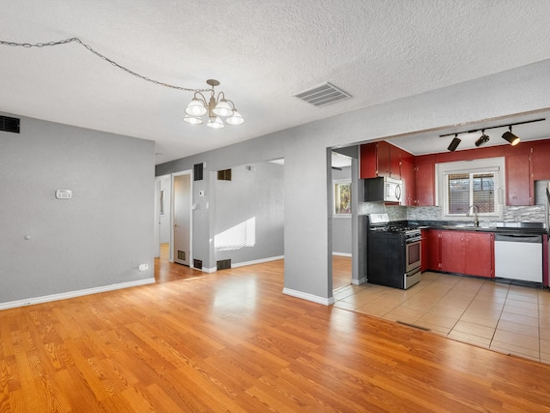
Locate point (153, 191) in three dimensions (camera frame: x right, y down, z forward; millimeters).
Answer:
(-2282, -273, 5159)

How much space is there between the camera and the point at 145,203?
509cm

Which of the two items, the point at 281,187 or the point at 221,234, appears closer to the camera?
the point at 221,234

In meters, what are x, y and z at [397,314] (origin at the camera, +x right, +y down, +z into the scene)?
(1.55, 1.36, 3.37)

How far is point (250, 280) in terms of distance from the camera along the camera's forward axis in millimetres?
5198

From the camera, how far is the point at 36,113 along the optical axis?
3833mm

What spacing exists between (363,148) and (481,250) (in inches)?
116

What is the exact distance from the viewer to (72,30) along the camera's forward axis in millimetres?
2037

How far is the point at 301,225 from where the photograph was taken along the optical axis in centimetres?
412

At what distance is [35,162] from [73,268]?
1.67 m

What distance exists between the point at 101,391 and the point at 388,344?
2444 mm

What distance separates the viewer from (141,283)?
4.96 meters

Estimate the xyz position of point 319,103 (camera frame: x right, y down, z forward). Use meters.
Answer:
(0.54, -1.26, 3.28)

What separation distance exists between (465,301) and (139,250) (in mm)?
5347

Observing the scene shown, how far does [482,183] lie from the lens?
18.3ft

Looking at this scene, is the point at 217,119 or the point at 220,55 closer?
the point at 220,55

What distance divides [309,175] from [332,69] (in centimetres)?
170

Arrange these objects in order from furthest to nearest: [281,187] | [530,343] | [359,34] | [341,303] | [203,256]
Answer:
[281,187] → [203,256] → [341,303] → [530,343] → [359,34]

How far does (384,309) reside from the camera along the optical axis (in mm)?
3545

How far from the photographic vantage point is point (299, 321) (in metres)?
3.21

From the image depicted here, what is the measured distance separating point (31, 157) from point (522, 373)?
6.16 meters

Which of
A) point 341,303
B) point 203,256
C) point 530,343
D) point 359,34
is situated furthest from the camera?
point 203,256

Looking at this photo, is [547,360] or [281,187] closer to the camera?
[547,360]
